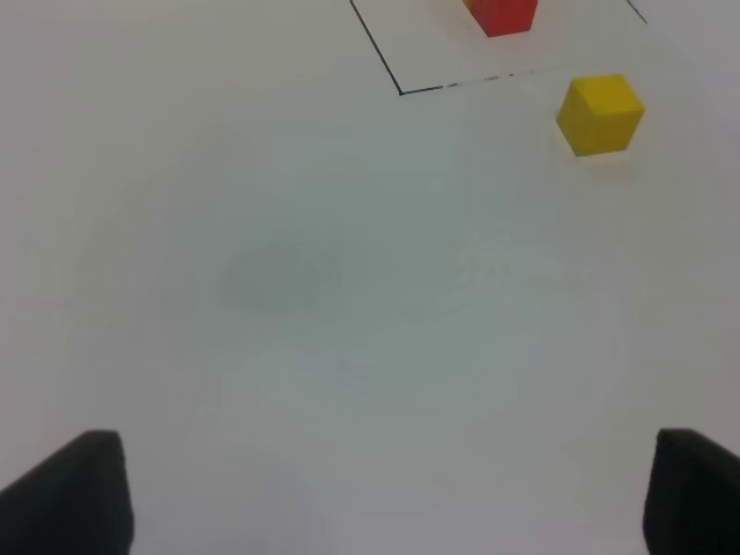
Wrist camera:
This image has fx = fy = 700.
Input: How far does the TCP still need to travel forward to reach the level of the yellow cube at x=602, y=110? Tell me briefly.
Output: 0.390 m.
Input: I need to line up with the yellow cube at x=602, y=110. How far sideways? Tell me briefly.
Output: For the yellow cube at x=602, y=110: 0.155 m to the right.
